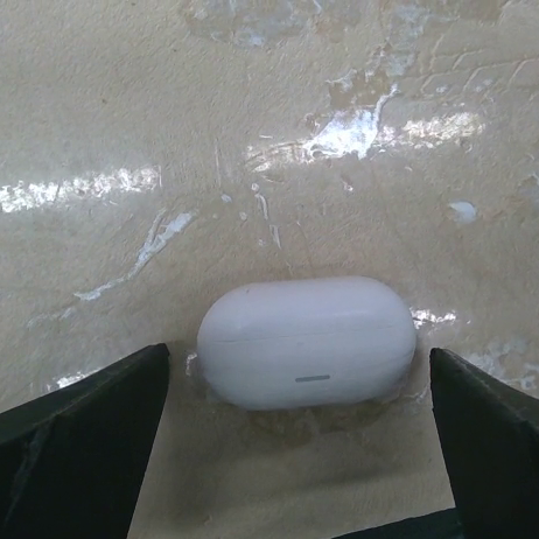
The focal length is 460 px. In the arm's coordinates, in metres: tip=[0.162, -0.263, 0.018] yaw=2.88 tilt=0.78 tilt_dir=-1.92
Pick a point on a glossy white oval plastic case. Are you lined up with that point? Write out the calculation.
Glossy white oval plastic case: at (323, 341)
Going straight down, the gripper lands at: (297, 358)
Error right in the picture: about 0.007 m
Error up in the picture: about 0.009 m
Picture right, in the arm's axes = (cos(yaw), sin(yaw)) = (cos(2.88), sin(2.88)) = (-0.966, 0.259)
Picture up, in the arm's axes = (-sin(yaw), cos(yaw)) = (-0.259, -0.966)
Move = error right * picture right + error up * picture up = 0.007 * (-0.966, 0.259) + 0.009 * (-0.259, -0.966) = (-0.009, -0.007) m
New position = tip + move = (0.162, -0.263) + (-0.009, -0.007) = (0.153, -0.270) m
Length of the move = sqrt((-0.009)^2 + (-0.007)^2) = 0.011 m
Lined up (within 0.02 m)? 0.011 < 0.02, so yes
